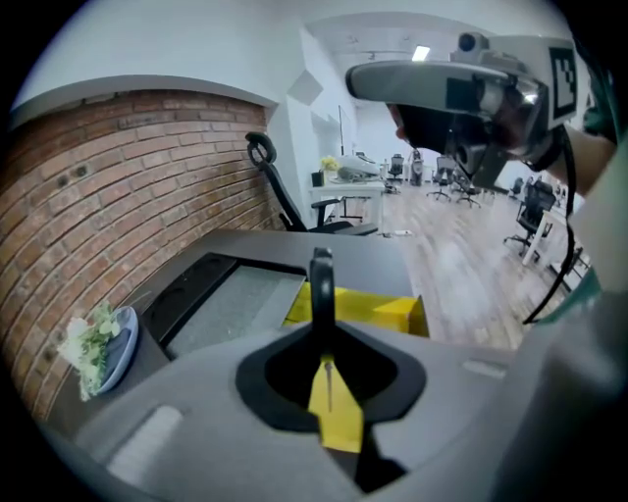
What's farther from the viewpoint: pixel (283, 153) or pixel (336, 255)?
pixel (283, 153)
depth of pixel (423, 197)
3.374 m
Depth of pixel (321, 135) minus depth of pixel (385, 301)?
1.625 m
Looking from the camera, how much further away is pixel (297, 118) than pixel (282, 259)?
0.525 m
